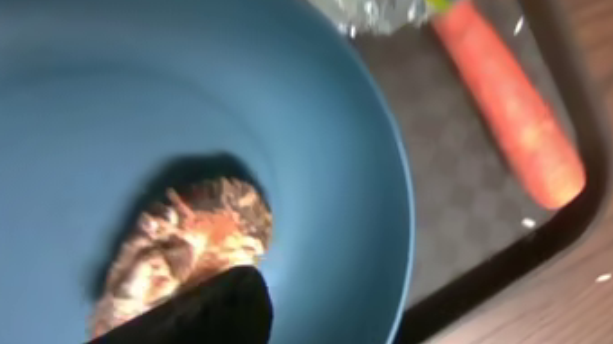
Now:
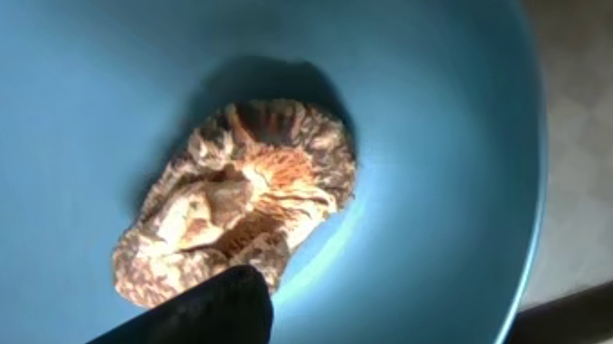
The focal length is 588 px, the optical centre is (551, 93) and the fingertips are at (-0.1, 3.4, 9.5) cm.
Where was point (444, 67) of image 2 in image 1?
[327, 129]
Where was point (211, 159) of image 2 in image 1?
[162, 230]
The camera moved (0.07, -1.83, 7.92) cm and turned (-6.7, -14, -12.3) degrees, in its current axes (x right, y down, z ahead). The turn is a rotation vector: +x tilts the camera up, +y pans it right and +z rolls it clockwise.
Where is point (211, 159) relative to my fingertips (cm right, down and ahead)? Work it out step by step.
Same point in image 1: (162, 230)
Lens distortion: small
Without the rotation = (162, 230) rotated by (6.7, 14, 12.3) degrees = (335, 87)
Shift in x = 335 − 211 = 124 px
Pixels from centre = 335 − 551 = -216 px
Depth = (focal length × move right − pixels from centre × move ahead) / shift = (588 × 0.07 − (-216) × 7.92) / 124 = (41.16 − (-1710.72)) / 124 = 1751.88 / 124 = 14.1 cm
Right of the camera = (x − centre x) × depth / focal length = (211 − 551) × 14.1 / 588 = -8.2 cm
Down from the camera = (y − centre y) × depth / focal length = (159 − 93) × 14.1 / 588 = 1.6 cm
Offset = (right, down, depth) − fingertips = (-8.2, 1.6, 14.1) − (-0.1, 3.4, 9.5) = (-8.1, -1.8, 4.6) cm
Between the fingers? no
